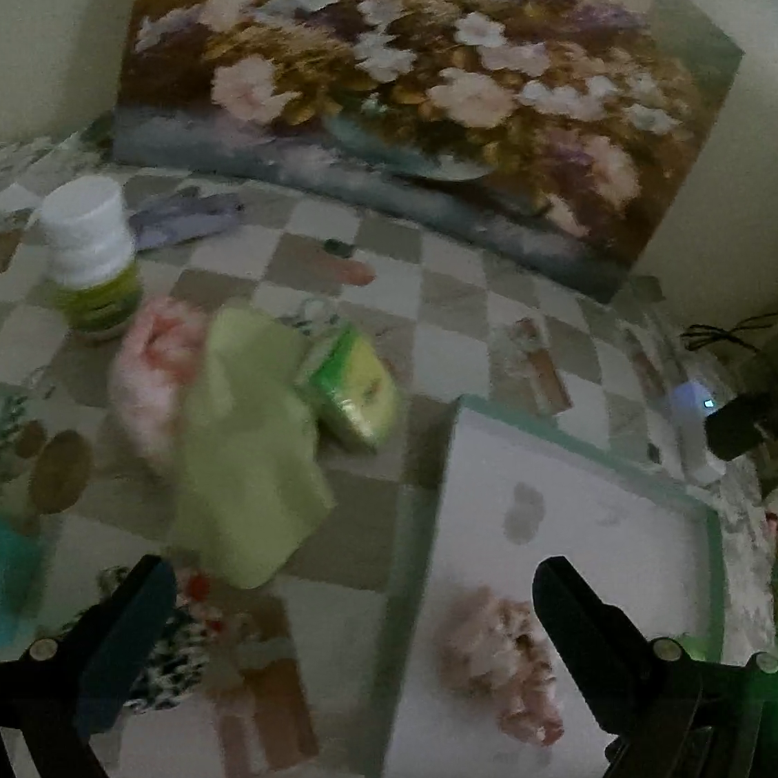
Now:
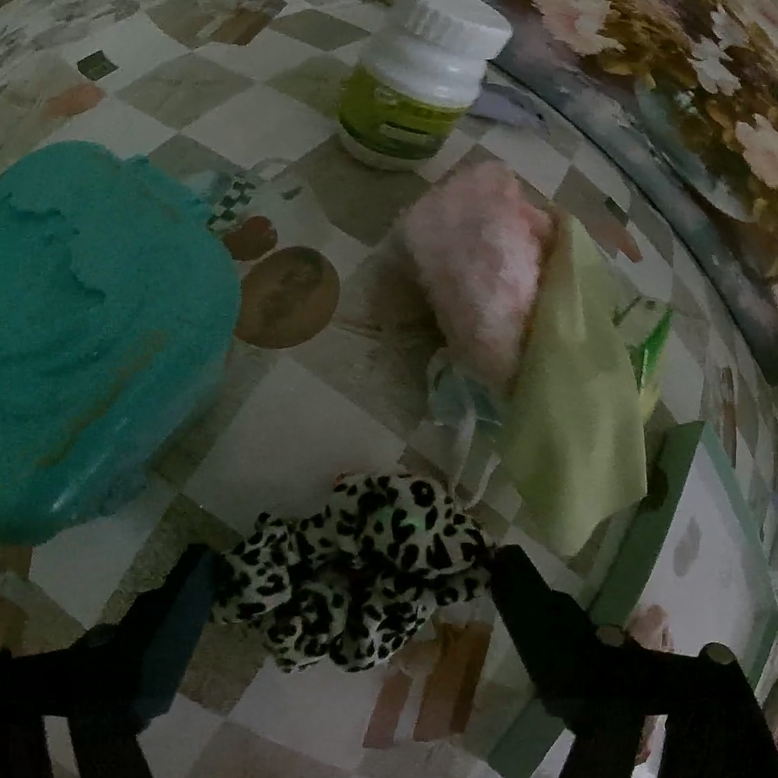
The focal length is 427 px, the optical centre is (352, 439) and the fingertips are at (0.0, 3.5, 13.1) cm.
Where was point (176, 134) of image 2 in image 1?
out of view
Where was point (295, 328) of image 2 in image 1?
[72, 491]
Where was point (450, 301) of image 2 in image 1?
[129, 435]
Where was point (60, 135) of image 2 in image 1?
out of view
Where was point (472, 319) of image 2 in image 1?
[138, 444]
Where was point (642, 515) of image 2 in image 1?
[426, 511]
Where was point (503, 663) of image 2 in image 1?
[323, 690]
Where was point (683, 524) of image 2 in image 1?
[505, 495]
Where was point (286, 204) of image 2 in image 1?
[47, 403]
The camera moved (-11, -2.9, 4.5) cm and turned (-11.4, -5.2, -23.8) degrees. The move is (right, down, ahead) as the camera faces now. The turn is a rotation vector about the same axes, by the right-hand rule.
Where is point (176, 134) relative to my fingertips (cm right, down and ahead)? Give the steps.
Same point in image 1: out of view, so can't triangulate
Estimated depth ~ 16.5 cm
Right of the camera ~ -9.2 cm
Down from the camera ~ -15.9 cm
From the fingertips = (right, down, depth) - fingertips = (-9.2, -15.9, 16.5) - (0.0, 3.5, 13.1) = (-9.2, -19.4, 3.4) cm
Would closing now pinch that exact spot? no
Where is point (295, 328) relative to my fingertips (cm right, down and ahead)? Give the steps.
Same point in image 1: (72, 491)
Lens distortion: too large to triangulate
Estimated depth ~ 16.9 cm
Right of the camera = (x - centre x) * depth / focal length = (295 - 352) * 16.9 / 427 = -2.3 cm
Down from the camera = (y - centre y) * depth / focal length = (328 - 439) * 16.9 / 427 = -4.4 cm
From the fingertips = (right, down, depth) - fingertips = (-2.3, -4.4, 16.9) - (0.0, 3.5, 13.1) = (-2.3, -7.9, 3.8) cm
Would closing now pinch that exact spot? no
